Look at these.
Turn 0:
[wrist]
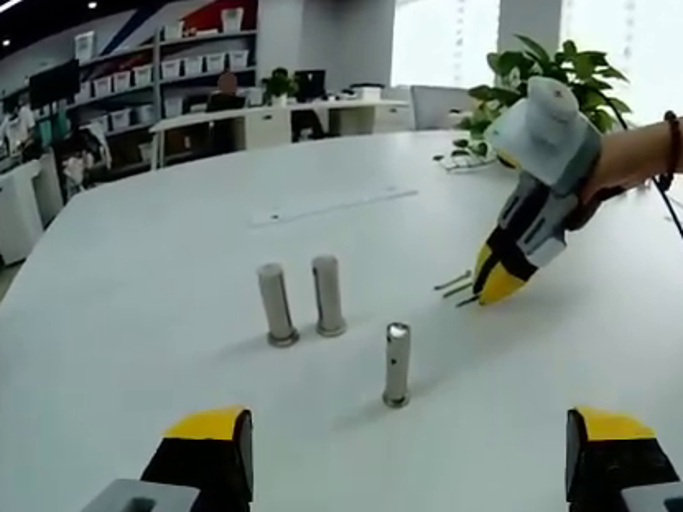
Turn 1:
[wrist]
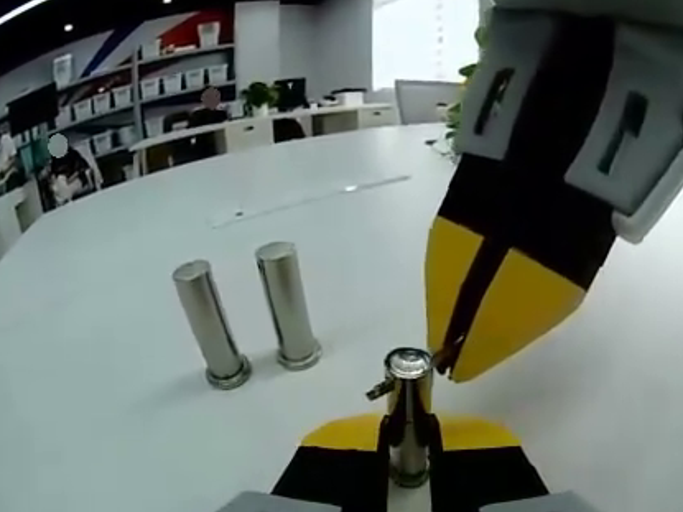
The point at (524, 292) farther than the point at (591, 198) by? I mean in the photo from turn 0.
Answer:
99 millimetres, approximately.
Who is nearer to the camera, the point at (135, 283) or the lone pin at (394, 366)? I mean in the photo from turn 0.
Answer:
The lone pin at (394, 366) is closest.
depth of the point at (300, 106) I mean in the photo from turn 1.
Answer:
It's about 3538 millimetres away.
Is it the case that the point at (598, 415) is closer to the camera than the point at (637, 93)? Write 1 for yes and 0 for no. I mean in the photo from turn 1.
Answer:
0
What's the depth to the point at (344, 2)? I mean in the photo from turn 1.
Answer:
4251 millimetres or so.
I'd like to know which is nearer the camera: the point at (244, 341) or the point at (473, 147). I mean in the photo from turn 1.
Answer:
The point at (473, 147) is closest.
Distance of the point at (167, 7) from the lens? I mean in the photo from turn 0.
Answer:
Roughly 3856 millimetres.
